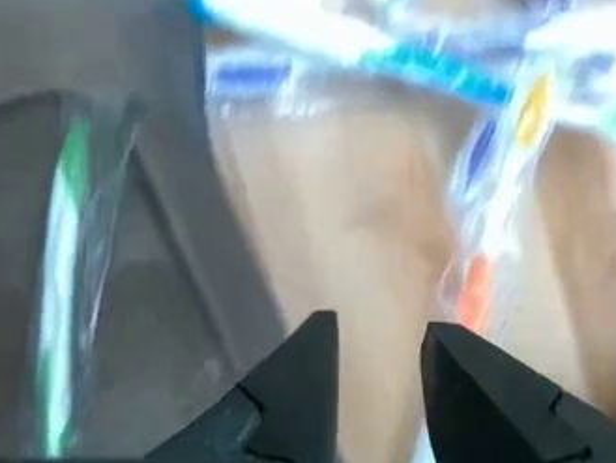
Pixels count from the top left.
Give me the depth of point [293, 415]. In cm, please. No need to be exact. Tell me briefly.
The depth is 7 centimetres.
What's the depth to point [444, 195]? In cm, please. No need to be exact. Tell me briefly.
That's 22 centimetres.
Compute the depth of point [558, 8] in camera coordinates. In cm, please. No need to be exact. Tell me briefly.
Depth: 21 centimetres.
